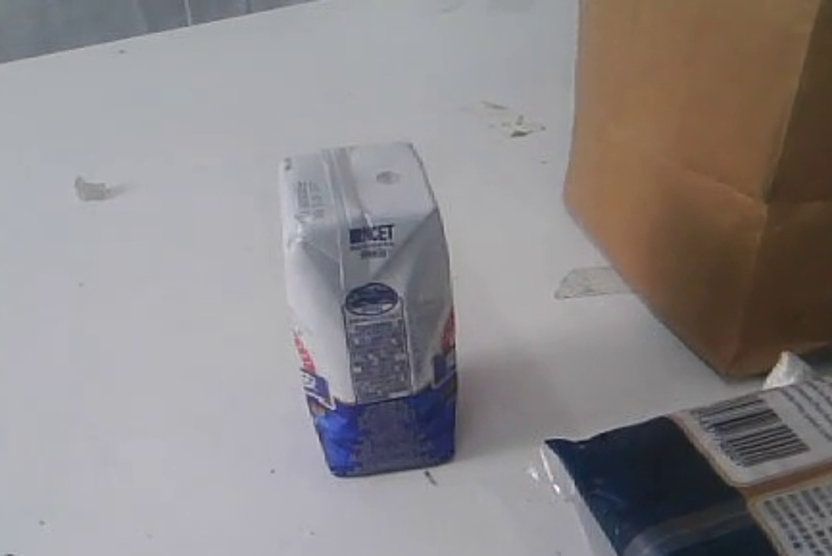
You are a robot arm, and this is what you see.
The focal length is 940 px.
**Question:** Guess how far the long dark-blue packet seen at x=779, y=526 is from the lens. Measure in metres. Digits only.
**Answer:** 0.265

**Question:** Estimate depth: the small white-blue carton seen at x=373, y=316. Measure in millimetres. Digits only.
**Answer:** 283

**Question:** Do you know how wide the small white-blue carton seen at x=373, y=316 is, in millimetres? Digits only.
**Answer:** 50

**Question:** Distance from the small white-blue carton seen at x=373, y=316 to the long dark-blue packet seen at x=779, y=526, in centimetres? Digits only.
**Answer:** 12.9

